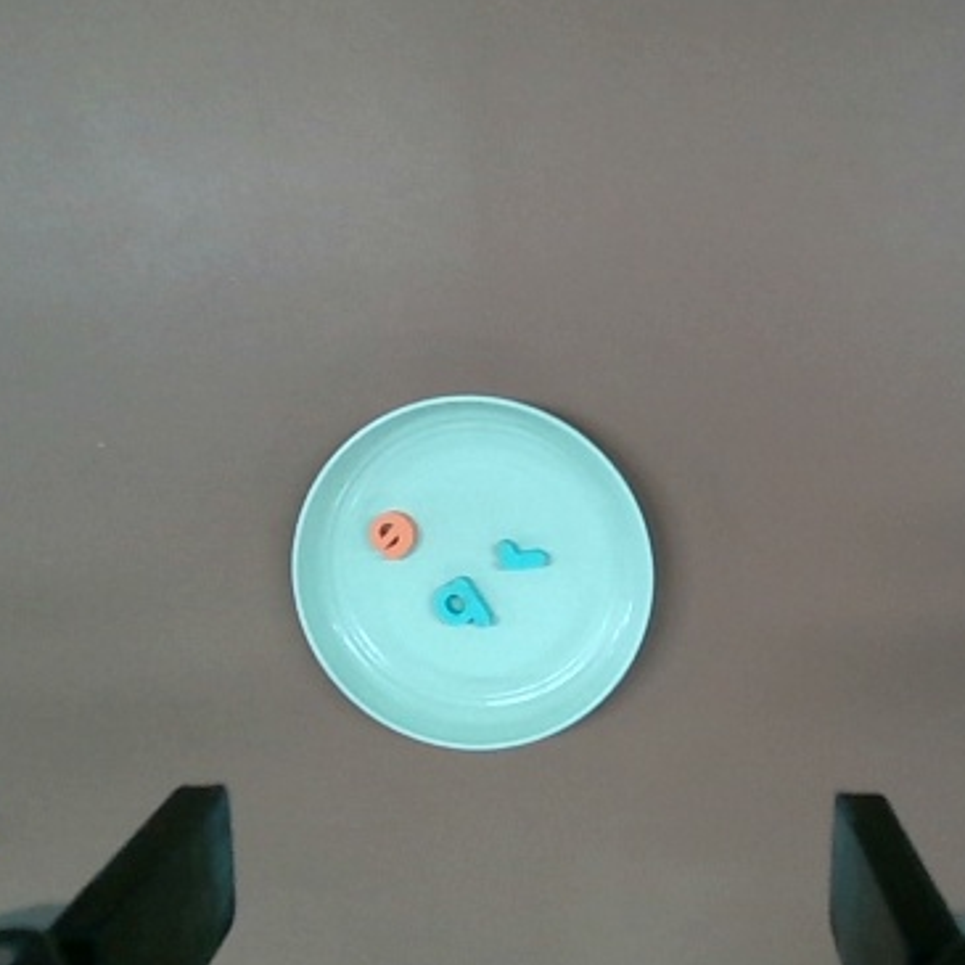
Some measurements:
How much space is there between your fingertips and the green plate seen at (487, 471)? Use inches. No need to be exact.
The green plate is 16 inches away.

